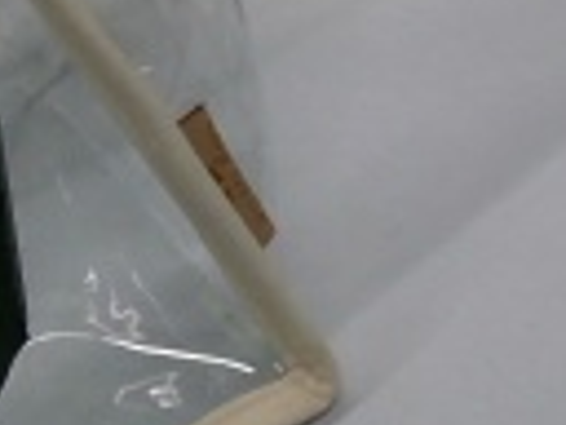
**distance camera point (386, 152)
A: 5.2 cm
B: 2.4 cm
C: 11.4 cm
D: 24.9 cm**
D

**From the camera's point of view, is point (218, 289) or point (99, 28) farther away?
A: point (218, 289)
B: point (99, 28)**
A

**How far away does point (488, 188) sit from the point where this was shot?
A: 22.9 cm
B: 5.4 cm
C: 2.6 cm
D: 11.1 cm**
A

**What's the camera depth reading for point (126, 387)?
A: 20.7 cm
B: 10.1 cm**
A

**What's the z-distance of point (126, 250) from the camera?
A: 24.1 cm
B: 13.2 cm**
A

